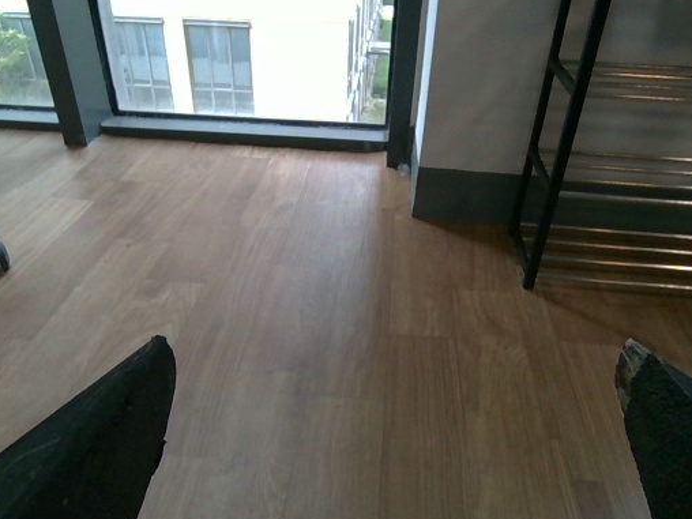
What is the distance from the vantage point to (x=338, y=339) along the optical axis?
32.74 inches

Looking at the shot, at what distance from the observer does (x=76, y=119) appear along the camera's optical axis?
59.06 inches

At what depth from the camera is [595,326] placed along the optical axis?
846mm

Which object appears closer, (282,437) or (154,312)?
(282,437)

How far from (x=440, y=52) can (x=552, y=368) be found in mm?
604

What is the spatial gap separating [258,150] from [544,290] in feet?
2.833

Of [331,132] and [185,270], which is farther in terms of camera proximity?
[331,132]

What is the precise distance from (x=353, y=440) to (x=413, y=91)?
0.883 metres

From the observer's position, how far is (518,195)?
1.097m

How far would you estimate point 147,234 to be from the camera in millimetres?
1096

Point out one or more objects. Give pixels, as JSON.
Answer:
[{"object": "shoe rack", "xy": [559, 112]}]

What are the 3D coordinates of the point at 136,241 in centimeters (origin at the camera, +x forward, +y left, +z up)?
(107.6, 41.6, 3.6)

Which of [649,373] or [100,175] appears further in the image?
[100,175]

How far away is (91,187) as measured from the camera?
4.246 feet

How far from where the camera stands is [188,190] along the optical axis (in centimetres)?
126.9

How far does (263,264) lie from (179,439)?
38.4 centimetres

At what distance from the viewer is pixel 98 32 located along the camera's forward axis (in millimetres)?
1514

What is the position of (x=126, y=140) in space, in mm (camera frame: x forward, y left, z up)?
(1540, 631, 340)
